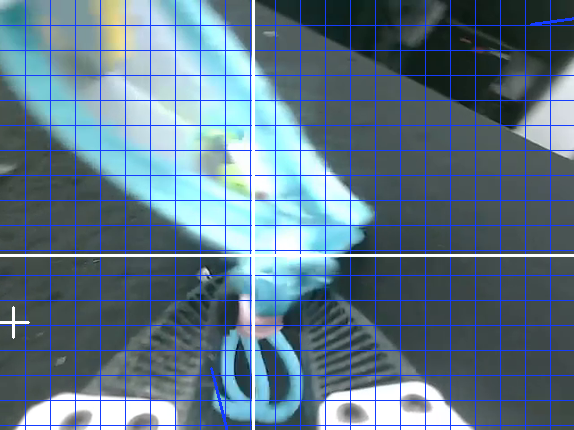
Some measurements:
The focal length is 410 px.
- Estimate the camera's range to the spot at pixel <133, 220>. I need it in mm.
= 248
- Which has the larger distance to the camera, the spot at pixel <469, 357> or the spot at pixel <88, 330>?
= spot at pixel <469, 357>
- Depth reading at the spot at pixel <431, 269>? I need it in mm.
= 270
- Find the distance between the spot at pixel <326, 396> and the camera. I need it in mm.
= 81
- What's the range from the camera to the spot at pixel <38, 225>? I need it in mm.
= 238
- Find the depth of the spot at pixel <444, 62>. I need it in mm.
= 1527
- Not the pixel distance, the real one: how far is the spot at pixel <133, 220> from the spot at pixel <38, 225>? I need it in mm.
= 52
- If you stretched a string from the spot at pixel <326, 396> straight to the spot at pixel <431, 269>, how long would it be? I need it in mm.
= 210
